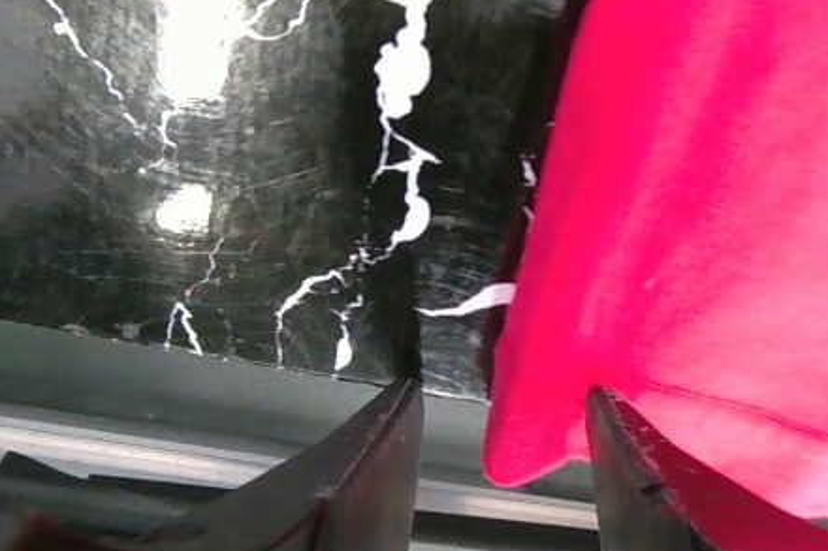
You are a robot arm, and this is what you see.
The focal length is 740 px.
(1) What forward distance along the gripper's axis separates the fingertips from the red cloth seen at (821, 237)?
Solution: The approach-axis offset between the TCP and the red cloth is 0.020 meters.
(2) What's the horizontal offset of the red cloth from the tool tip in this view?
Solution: Measured left/right from the fingertips, the red cloth sits 0.061 meters to the right.
